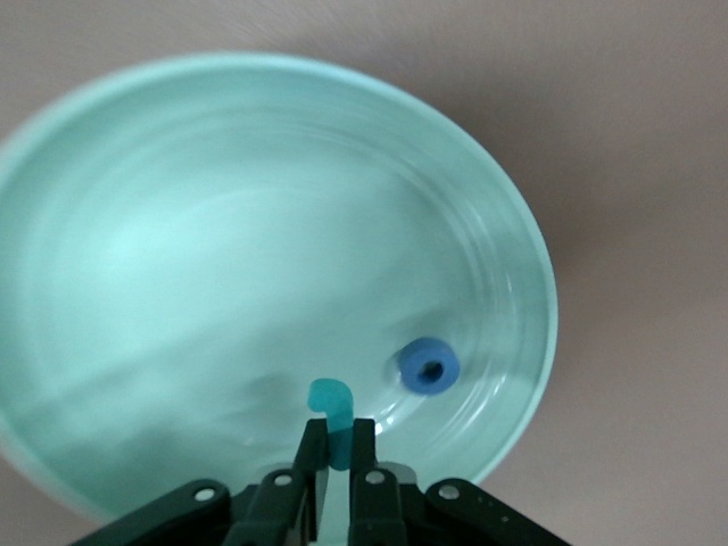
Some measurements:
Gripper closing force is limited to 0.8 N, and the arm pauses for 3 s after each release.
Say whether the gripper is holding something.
Yes, it is.
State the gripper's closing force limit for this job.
The closing force limit is 0.8 N.
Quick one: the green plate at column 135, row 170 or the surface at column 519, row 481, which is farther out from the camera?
It's the surface at column 519, row 481.
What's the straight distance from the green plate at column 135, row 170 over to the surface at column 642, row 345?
The distance is about 21.5 centimetres.
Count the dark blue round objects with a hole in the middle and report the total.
There is one dark blue round object with a hole.
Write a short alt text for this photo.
Black gripper holding a teal piece over a pale green dish
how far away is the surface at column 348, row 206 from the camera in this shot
15.2 centimetres or so.
